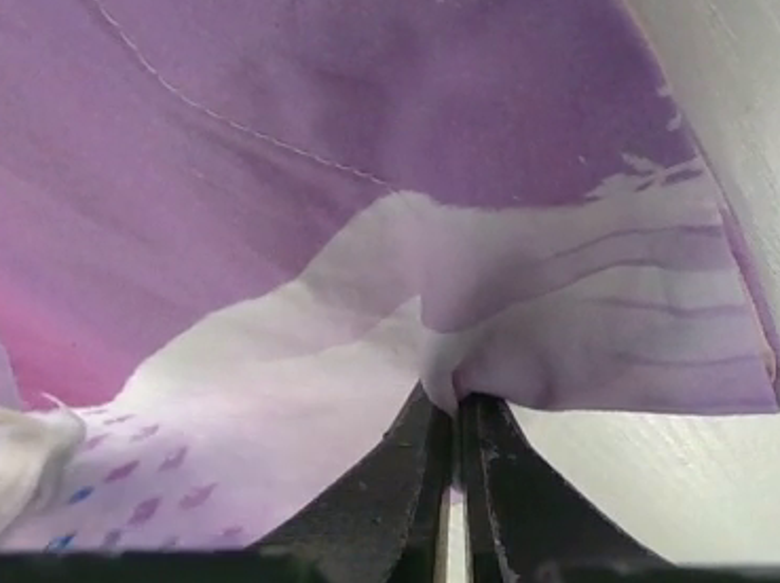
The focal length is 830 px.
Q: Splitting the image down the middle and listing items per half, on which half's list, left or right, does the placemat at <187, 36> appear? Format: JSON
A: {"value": "left"}
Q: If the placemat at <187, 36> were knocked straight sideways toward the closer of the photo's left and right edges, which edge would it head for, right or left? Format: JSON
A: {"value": "left"}
